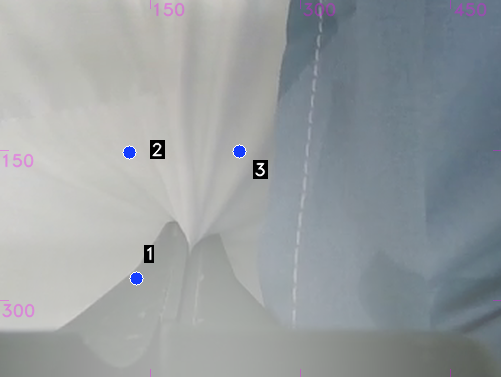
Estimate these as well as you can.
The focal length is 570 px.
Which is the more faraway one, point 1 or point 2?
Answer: point 2
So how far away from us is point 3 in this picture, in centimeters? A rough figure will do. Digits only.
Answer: 15
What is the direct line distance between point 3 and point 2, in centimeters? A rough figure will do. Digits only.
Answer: 3
